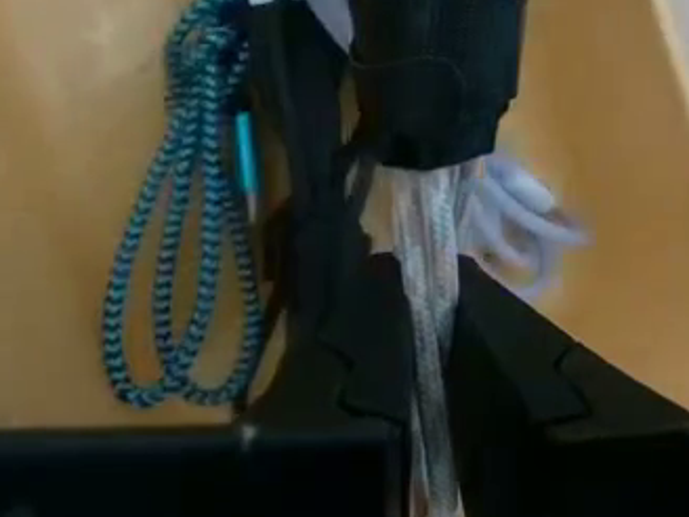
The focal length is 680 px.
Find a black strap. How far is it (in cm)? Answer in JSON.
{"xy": [433, 76], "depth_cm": 8.6}
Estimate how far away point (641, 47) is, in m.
0.149
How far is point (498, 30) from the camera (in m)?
0.088
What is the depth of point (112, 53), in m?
0.151
